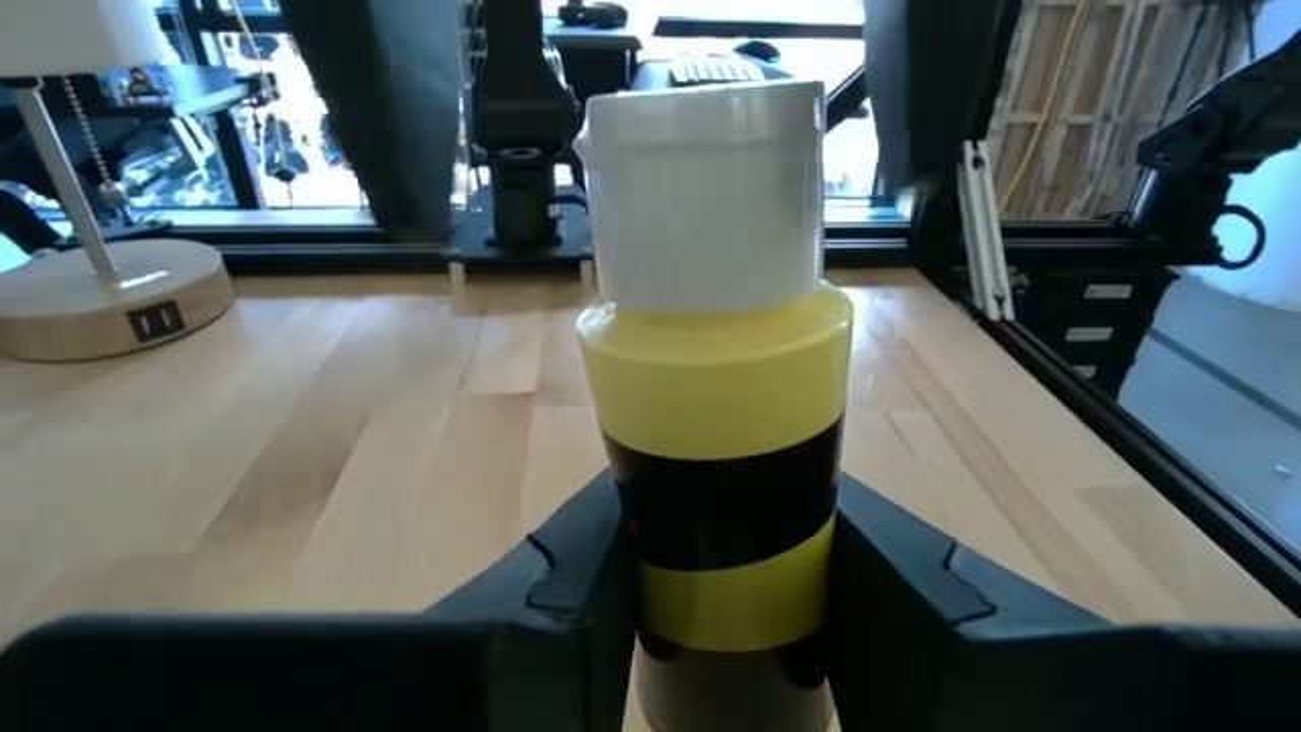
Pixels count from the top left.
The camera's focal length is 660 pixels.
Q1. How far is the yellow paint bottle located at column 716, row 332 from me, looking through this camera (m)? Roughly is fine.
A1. Depth: 0.07 m.

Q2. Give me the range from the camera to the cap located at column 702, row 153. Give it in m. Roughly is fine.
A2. Approximately 0.06 m.

